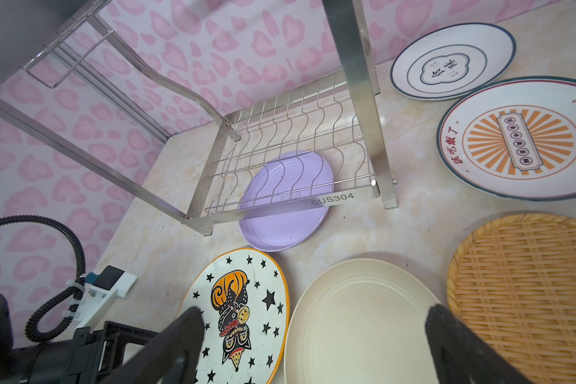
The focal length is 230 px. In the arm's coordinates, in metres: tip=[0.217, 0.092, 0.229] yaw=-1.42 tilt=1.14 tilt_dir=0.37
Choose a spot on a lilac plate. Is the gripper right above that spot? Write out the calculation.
Lilac plate: pixel (273, 233)
Where the gripper would land: (390, 345)
Error right in the picture ≈ -0.174 m
Error up in the picture ≈ 0.164 m
Picture right, in the arm's axes = (cos(yaw), sin(yaw)) = (cos(-1.42), sin(-1.42)) = (0.150, -0.989)
Picture up, in the arm's axes = (-sin(yaw), cos(yaw)) = (0.989, 0.150)
Move = error right * picture right + error up * picture up = -0.174 * (0.150, -0.989) + 0.164 * (0.989, 0.150) = (0.136, 0.197) m
New position = tip + move = (0.217, 0.092) + (0.136, 0.197) = (0.353, 0.289) m
Distance to move = sqrt(0.136^2 + 0.197^2) = 0.239 m
Lined up (within 0.02 m)? 0.239 >= 0.02, so no
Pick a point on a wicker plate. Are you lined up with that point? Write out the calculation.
Wicker plate: pixel (541, 283)
Where the gripper would land: (390, 345)
Error right in the picture ≈ 0.157 m
Error up in the picture ≈ 0.044 m
Picture right, in the arm's axes = (cos(yaw), sin(yaw)) = (cos(-1.42), sin(-1.42)) = (0.150, -0.989)
Picture up, in the arm's axes = (-sin(yaw), cos(yaw)) = (0.989, 0.150)
Move = error right * picture right + error up * picture up = 0.157 * (0.150, -0.989) + 0.044 * (0.989, 0.150) = (0.067, -0.149) m
New position = tip + move = (0.217, 0.092) + (0.067, -0.149) = (0.284, -0.057) m
Distance to move = sqrt(0.067^2 + (-0.149)^2) = 0.163 m
Lined up (within 0.02 m)? 0.163 >= 0.02, so no
